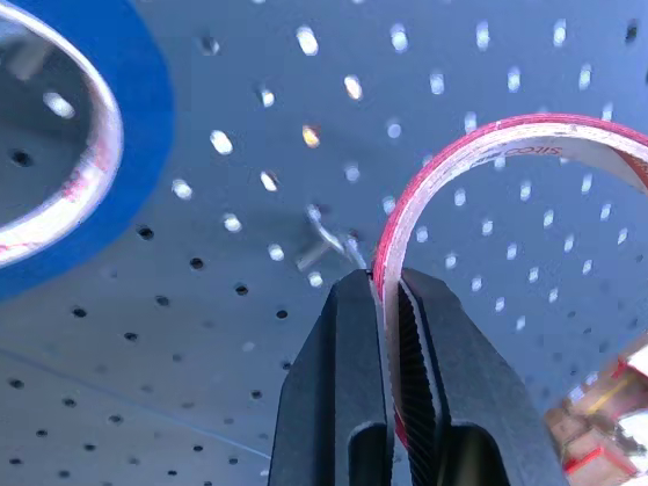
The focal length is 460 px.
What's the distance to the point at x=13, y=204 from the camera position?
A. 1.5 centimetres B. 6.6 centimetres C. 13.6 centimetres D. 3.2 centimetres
C

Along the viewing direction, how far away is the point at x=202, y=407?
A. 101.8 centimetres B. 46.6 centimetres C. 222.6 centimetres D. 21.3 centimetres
D

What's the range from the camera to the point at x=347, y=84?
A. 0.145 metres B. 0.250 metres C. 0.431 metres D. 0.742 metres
A

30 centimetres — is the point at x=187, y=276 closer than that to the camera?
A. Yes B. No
A

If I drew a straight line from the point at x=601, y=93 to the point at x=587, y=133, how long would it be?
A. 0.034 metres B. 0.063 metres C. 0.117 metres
C

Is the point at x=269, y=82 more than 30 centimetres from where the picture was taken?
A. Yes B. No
B

